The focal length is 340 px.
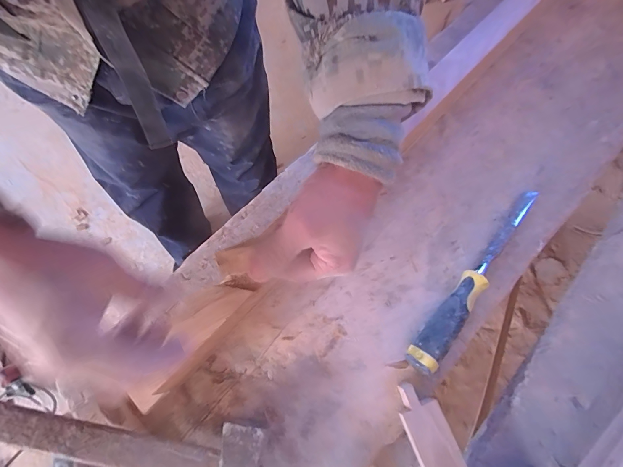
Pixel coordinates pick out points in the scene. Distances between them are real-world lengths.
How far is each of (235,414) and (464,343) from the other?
26.0cm

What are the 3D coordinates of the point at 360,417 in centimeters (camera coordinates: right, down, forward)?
(5.1, 19.0, 34.5)

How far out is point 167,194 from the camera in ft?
2.728

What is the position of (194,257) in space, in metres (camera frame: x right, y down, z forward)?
(-0.143, 0.029, 0.409)

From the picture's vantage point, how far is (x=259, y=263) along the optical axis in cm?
26.8

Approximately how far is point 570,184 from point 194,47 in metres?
0.539

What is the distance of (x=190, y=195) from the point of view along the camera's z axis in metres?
0.939

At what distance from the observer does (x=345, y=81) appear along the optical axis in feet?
0.777

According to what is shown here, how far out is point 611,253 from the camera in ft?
1.419

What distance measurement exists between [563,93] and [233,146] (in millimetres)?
564

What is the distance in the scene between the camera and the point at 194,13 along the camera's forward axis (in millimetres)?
438

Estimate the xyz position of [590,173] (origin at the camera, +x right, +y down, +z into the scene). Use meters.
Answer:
(0.373, -0.081, 0.447)

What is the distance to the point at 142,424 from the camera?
342 mm

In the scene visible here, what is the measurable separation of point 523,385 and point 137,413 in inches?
16.13

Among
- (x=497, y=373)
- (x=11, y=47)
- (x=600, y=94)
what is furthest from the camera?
(x=497, y=373)

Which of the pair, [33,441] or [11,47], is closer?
[33,441]

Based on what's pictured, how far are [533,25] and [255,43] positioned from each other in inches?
18.16

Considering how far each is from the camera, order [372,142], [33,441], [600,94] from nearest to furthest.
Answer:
[372,142] < [33,441] < [600,94]

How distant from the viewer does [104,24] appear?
33.2 cm

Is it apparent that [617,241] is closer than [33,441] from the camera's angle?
No

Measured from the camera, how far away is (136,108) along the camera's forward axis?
44.7cm

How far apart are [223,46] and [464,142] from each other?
0.377 m

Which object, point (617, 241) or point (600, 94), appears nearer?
point (617, 241)
